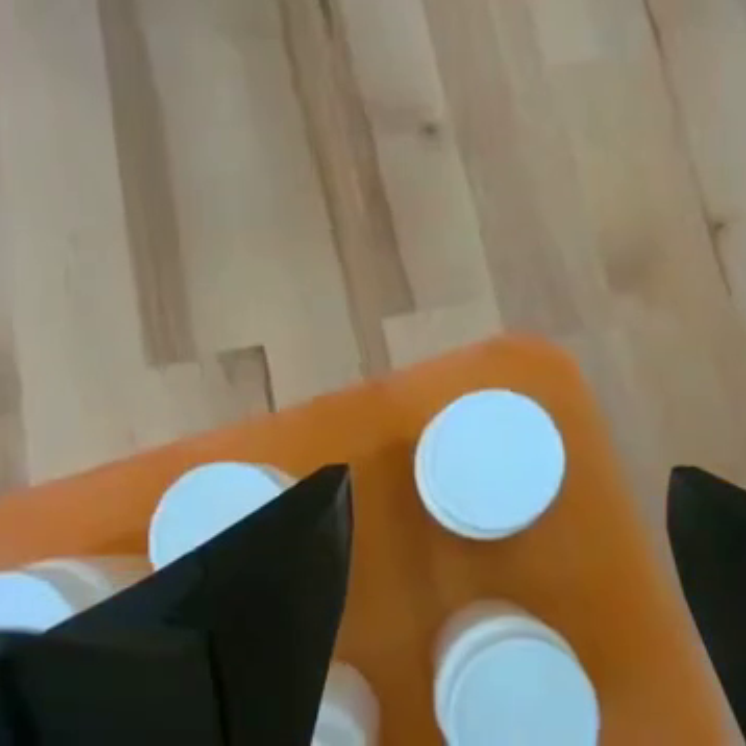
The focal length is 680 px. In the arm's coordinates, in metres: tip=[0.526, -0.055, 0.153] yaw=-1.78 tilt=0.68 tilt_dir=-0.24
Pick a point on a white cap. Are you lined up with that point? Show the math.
White cap: at (490, 461)
Where the gripper would land, going straight down: (488, 533)
Error right in the image ≈ 0.001 m
Error up in the image ≈ 0.018 m
Image right, in the arm's axes = (cos(yaw), sin(yaw)) = (cos(-1.78), sin(-1.78)) = (-0.208, -0.978)
Image up, in the arm's axes = (-sin(yaw), cos(yaw)) = (0.978, -0.208)
Move = error right × image right + error up × image up = 0.001 × (-0.208, -0.978) + 0.018 × (0.978, -0.208) = (0.017, -0.005) m
Goal = tip + move = (0.526, -0.055) + (0.017, -0.005) = (0.543, -0.060) m
Distance to move = √(0.017² + (-0.005)²) = 0.018 m
Lined up (within 0.02 m)? 0.018 < 0.02, so yes
